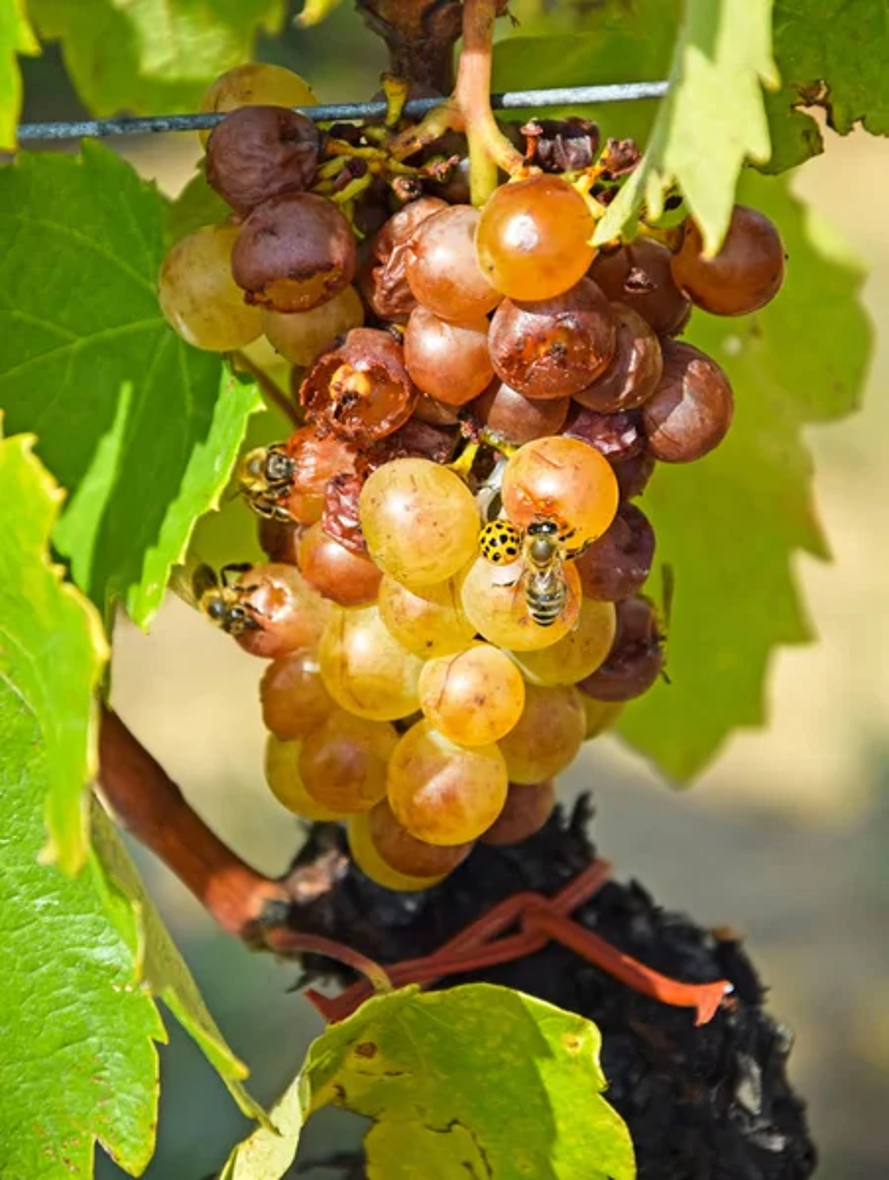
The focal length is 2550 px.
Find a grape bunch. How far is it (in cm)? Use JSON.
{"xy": [449, 463], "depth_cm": 31.8}
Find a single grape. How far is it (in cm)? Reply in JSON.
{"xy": [553, 341], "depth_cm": 29.6}
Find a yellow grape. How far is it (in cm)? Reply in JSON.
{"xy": [417, 522], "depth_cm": 30.5}
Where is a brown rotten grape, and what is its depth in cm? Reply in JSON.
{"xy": [394, 262], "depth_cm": 31.3}
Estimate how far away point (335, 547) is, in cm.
32.7
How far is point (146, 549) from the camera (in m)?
0.341
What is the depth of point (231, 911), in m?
0.377
